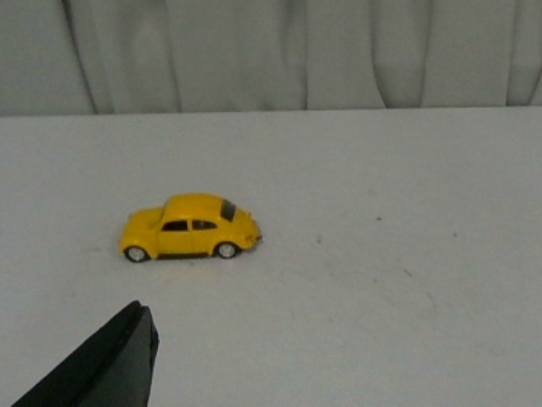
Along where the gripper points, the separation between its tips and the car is 0.314 m.
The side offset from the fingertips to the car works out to 0.109 m to the left.
